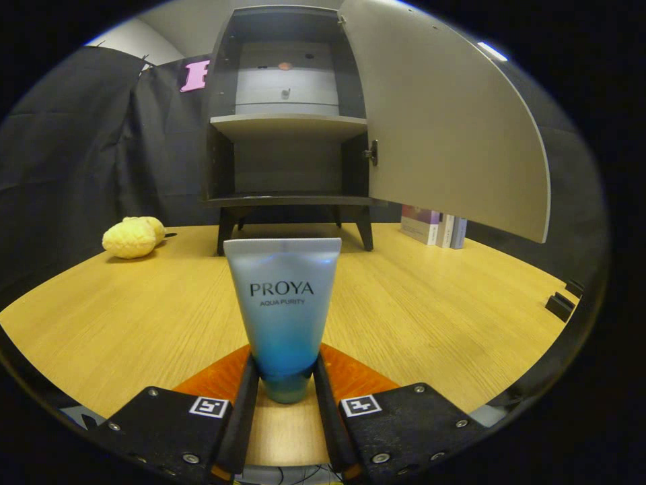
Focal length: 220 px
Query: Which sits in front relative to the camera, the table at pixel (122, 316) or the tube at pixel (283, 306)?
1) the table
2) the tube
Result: 2)
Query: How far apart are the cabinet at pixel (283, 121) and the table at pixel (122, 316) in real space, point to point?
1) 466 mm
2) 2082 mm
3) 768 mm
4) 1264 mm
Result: 1)
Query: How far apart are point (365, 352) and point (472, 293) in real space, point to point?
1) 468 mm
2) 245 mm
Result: 2)
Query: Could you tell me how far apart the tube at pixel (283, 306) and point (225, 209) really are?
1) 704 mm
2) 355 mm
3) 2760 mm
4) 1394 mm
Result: 2)
